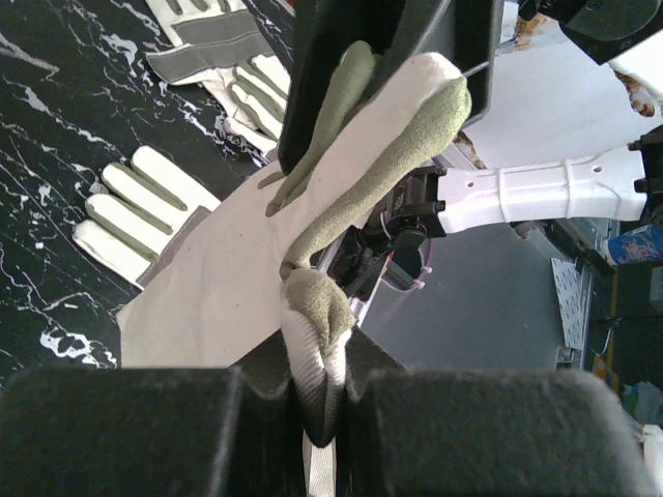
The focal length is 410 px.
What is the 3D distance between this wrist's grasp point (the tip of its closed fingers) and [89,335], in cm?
33.2

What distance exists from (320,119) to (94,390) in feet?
0.493

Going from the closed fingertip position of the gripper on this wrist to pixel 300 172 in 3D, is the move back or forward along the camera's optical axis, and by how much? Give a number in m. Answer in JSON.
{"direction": "forward", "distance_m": 0.022}

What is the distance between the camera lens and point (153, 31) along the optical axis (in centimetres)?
50.7

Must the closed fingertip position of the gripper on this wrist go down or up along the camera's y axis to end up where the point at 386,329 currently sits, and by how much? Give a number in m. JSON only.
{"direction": "down", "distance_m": 0.091}

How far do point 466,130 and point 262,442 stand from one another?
2.594 feet

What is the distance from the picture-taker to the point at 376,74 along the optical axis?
157 millimetres

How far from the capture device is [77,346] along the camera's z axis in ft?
1.244

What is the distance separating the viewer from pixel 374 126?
0.125 m

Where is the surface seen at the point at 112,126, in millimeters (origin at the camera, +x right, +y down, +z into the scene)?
(-236, -140, 450)

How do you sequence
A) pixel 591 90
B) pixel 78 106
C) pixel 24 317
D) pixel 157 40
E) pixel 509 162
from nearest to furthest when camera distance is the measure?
pixel 24 317 → pixel 78 106 → pixel 157 40 → pixel 591 90 → pixel 509 162

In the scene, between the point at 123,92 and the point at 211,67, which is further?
the point at 211,67

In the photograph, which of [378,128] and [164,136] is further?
[164,136]

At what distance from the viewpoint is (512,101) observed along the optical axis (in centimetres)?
66.8

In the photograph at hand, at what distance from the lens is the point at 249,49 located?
56.5 cm

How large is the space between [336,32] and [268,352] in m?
0.140

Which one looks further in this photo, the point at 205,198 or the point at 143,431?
the point at 205,198

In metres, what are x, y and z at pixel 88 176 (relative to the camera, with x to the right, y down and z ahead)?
(-0.247, -0.080, 0.423)

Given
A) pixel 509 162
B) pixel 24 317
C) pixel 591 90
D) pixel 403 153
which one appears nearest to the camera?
pixel 403 153

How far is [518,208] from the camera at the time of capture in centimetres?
43.6

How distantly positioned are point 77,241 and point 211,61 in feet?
0.948

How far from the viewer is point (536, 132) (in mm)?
691

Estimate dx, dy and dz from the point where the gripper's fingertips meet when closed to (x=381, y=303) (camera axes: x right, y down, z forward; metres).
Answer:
(0.084, 0.055, 0.432)

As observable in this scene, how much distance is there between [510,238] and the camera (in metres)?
0.785

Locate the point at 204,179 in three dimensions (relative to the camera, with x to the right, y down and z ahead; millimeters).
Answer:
(-144, -88, 491)

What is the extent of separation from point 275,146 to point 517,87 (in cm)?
41.0

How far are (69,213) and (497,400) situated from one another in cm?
46.3
